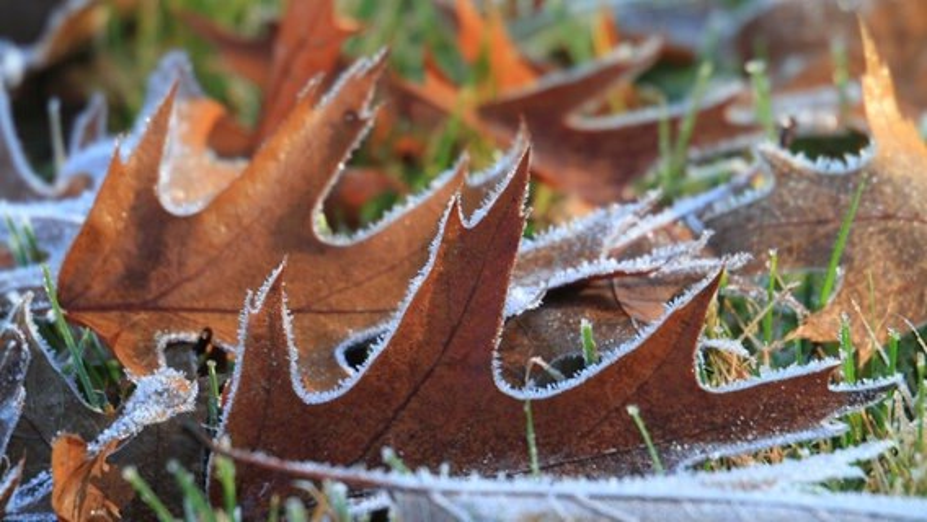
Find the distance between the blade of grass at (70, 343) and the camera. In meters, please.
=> 0.329 meters
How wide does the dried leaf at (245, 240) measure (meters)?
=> 0.077 meters
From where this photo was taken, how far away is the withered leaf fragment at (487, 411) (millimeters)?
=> 303 millimeters
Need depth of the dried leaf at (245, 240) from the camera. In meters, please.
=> 0.348 meters
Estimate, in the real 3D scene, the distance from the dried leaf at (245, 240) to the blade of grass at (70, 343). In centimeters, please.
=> 3.9 centimeters
